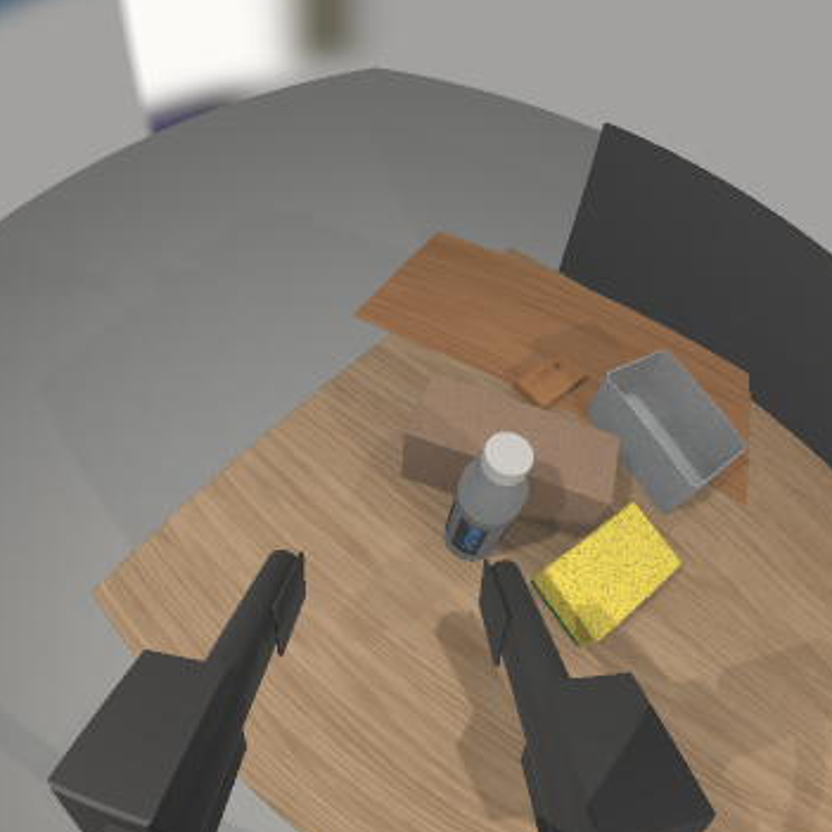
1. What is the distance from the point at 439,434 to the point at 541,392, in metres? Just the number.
0.16
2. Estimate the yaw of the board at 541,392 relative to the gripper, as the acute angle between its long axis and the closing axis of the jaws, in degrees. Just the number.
40
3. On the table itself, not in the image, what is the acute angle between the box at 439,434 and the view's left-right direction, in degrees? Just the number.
20
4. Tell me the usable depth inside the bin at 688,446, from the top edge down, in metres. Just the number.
0.06
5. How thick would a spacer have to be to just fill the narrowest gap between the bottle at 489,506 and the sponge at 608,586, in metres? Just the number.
0.04
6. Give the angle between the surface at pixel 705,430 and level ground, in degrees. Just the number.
89
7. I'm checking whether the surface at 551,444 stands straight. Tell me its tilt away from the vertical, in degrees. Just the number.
90
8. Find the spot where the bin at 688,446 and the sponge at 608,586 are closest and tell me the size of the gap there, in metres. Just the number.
0.05
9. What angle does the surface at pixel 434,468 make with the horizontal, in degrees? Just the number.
90
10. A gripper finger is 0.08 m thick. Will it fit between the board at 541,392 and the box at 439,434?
Nope.
